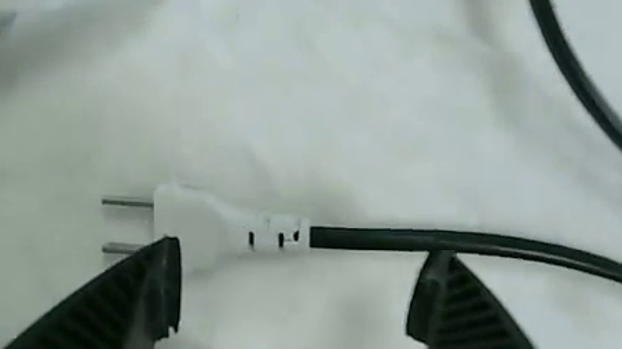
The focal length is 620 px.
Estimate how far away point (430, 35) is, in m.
0.143
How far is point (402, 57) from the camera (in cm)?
14.5
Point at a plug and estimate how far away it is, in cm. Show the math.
Position in the image: (212, 231)
Endpoints: (192, 270), (213, 196)
Size in the image = √((213 - 192)² + (270 - 196)²) = 77 px
True size ≈ 2.1 cm
Depth = focal length · true size / size in the image = 620 · 2.1 / 77 = 16.9 cm
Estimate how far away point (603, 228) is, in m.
0.140
